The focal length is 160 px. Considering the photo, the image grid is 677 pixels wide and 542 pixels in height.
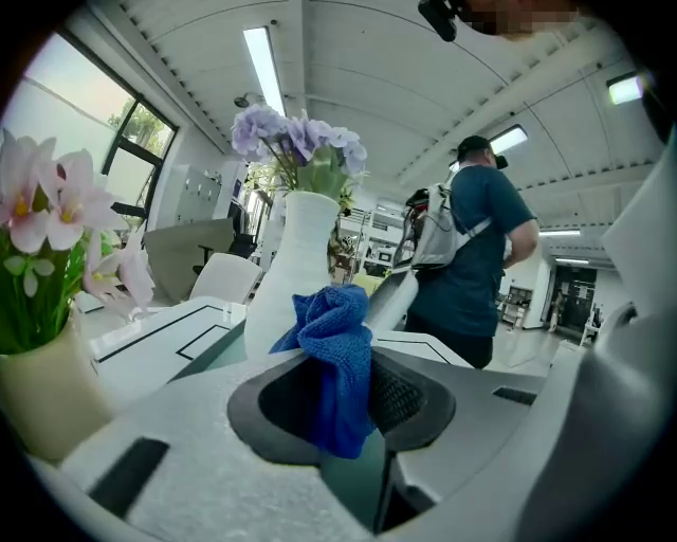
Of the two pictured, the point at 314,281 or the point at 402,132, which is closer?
the point at 314,281

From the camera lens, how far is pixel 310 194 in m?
0.146

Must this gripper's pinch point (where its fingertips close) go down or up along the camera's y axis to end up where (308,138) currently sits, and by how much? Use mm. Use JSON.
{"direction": "up", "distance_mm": 178}

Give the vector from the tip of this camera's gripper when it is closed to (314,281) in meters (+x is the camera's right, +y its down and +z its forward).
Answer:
(-0.033, -0.041, 0.054)

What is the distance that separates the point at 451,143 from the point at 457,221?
2.118 metres

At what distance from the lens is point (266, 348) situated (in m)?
0.141

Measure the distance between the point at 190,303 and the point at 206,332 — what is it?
129mm

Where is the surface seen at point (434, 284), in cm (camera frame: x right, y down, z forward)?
(38.9, 6.3, 59.4)

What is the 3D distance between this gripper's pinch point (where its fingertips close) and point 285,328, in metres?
0.071

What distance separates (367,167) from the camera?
9.768 ft

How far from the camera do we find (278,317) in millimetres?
146

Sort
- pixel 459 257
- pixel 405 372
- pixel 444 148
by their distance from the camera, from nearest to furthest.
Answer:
pixel 405 372
pixel 459 257
pixel 444 148

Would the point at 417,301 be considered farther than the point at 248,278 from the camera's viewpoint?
Yes

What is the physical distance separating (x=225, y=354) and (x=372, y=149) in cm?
320.2

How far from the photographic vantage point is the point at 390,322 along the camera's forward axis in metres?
0.505

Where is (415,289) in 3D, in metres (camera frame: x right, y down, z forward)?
(0.273, 0.074, 0.536)

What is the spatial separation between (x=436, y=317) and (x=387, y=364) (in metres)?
0.616

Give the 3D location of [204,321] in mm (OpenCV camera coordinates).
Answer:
(-242, 95, 231)

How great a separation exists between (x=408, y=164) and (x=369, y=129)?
1.041 meters

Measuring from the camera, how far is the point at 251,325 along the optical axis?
0.147 metres

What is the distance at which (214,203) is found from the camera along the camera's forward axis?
7.745ft

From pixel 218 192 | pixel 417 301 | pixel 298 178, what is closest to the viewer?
pixel 298 178

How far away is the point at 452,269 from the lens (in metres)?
0.531

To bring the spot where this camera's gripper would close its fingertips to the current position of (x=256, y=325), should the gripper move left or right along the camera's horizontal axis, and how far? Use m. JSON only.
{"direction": "left", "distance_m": 0.090}

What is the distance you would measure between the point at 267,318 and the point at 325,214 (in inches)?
4.69

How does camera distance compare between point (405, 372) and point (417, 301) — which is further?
point (417, 301)

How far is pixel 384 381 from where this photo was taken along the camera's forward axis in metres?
0.070
